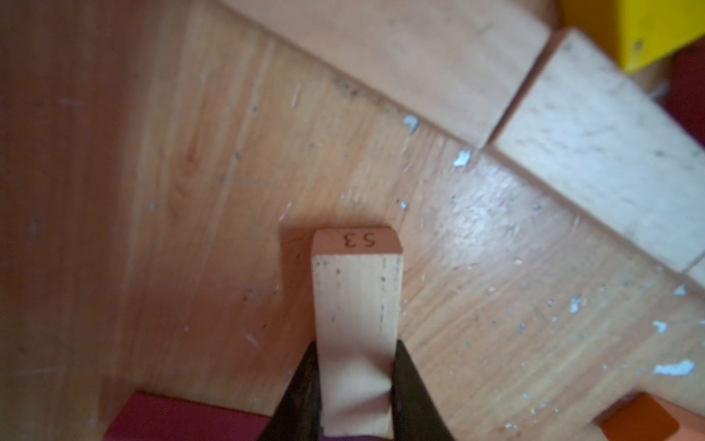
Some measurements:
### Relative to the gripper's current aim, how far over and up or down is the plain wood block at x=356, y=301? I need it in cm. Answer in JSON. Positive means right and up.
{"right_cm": 0.0, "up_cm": 3.6}

